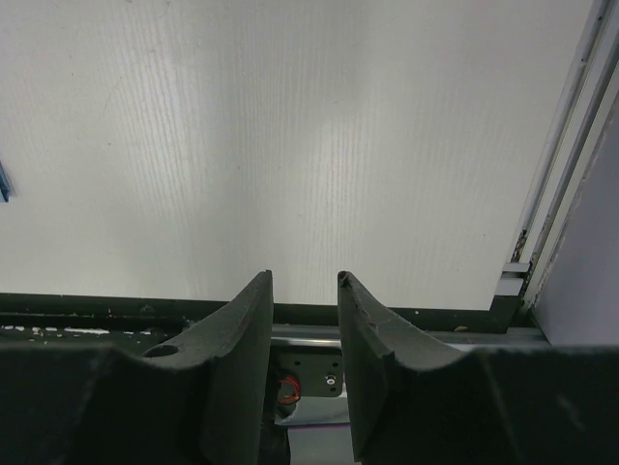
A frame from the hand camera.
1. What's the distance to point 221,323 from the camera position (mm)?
That's 93 millimeters.
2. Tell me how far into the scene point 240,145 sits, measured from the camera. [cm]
29.1 centimeters or so.
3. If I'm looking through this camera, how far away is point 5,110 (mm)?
282 millimeters, roughly.
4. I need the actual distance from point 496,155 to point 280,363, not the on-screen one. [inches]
approx 11.3 inches
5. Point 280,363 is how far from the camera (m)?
Close to 0.400 meters.
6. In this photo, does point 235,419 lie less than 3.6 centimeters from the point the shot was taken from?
no
